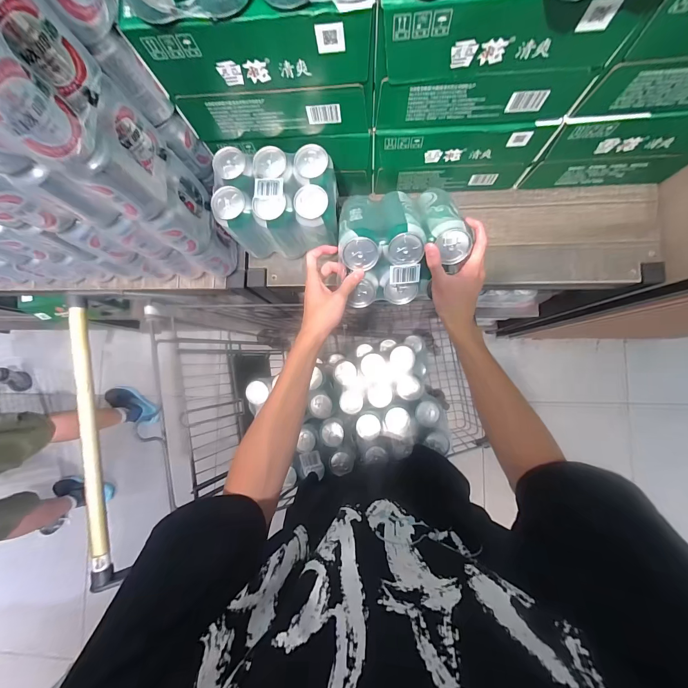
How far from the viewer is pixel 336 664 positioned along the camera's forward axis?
0.211 meters

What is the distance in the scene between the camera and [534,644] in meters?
0.218

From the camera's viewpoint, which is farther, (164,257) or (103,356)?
(103,356)

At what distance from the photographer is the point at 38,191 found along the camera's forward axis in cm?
37.1

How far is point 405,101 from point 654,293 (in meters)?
0.647

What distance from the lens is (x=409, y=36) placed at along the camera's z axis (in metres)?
0.351

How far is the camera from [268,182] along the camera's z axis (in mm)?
499

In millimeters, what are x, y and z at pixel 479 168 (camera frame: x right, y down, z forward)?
(239, -309, 570)

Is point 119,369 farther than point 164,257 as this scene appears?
Yes

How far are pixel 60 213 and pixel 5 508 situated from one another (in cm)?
113.5

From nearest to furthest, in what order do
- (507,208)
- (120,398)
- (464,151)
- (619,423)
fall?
1. (464,151)
2. (507,208)
3. (619,423)
4. (120,398)

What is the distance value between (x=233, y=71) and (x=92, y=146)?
0.621 feet

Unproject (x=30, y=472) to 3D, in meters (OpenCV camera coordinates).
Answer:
(-1.396, 0.569, 1.436)

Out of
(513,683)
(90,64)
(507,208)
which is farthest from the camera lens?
(507,208)

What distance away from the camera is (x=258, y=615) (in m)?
0.265

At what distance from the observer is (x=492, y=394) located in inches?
16.93

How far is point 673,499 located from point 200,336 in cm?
247.0

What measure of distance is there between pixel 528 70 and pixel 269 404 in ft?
1.708

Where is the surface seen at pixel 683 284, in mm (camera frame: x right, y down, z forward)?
(630, -111, 599)

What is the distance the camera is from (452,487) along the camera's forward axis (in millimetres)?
516

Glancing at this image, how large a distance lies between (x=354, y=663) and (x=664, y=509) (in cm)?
236.3

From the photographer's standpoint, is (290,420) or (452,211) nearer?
(290,420)

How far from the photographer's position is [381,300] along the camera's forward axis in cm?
51.7
